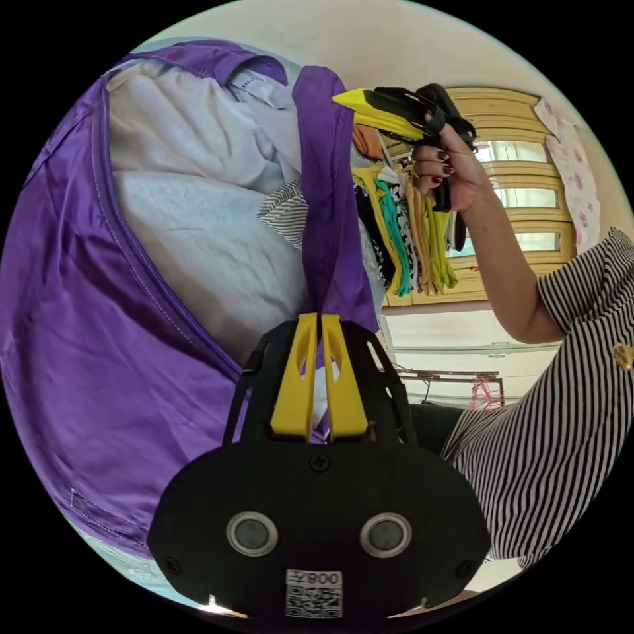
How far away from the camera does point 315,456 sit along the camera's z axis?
0.048m

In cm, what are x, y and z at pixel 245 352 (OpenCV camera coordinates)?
(-6.9, 2.8, 16.5)

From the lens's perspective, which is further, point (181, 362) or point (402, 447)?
point (181, 362)

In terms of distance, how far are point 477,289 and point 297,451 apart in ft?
6.884

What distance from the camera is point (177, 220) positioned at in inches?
4.34

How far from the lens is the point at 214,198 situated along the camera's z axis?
129mm

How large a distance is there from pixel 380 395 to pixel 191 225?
0.593ft

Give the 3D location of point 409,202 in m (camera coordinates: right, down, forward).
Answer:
(0.233, -0.312, 0.386)

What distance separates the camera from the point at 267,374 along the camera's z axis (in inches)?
3.20

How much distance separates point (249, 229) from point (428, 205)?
0.472 meters

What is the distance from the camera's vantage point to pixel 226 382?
147mm

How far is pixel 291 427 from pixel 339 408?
2.0 centimetres

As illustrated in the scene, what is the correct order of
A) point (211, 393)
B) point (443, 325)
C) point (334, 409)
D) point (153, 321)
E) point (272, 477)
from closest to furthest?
point (272, 477) < point (334, 409) < point (153, 321) < point (211, 393) < point (443, 325)

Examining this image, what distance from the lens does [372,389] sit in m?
0.075

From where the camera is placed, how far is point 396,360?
8.144 feet

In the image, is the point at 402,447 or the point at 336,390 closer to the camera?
the point at 402,447

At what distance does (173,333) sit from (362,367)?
5.35 inches

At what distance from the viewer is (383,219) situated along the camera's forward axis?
399mm

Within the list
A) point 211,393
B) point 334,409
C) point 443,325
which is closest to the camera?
point 334,409

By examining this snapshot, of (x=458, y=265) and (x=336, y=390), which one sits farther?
(x=458, y=265)

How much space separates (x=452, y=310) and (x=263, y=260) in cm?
207.0

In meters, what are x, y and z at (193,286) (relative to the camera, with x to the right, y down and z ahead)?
(-0.102, -0.029, 0.128)

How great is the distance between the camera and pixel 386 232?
1.356 feet
